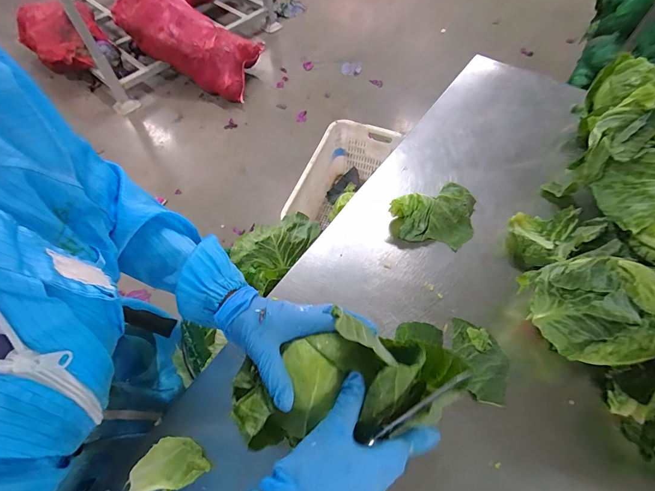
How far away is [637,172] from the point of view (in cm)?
52.1

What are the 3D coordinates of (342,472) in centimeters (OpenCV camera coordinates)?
(1.2, 18.7, 28.3)

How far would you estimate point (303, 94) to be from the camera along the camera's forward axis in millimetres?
2041

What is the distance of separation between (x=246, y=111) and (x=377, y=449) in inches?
82.00

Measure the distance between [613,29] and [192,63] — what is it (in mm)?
2028

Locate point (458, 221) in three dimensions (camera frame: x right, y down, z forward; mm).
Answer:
(215, -40, 568)

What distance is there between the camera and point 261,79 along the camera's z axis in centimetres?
220.9

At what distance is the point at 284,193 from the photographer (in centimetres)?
167.8

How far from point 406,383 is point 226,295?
0.198 meters

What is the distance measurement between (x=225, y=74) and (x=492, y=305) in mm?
1916

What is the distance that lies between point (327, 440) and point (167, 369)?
0.487 metres

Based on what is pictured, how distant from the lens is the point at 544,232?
55.9 cm

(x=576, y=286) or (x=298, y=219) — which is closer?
(x=576, y=286)

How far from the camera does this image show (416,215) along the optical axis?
1.804 ft

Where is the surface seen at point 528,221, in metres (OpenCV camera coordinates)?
(0.331, -0.040, 0.571)

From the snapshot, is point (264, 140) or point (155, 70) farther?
point (155, 70)

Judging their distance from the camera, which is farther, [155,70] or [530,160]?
[155,70]

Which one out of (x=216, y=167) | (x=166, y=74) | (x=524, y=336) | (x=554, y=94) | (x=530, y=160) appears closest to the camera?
(x=524, y=336)

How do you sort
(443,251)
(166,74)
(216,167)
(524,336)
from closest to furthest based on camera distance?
(524,336) < (443,251) < (216,167) < (166,74)

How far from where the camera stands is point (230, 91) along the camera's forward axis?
193.1 cm

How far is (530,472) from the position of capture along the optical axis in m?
0.409

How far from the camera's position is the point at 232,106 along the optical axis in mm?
2025

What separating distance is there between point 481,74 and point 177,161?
1.548 meters
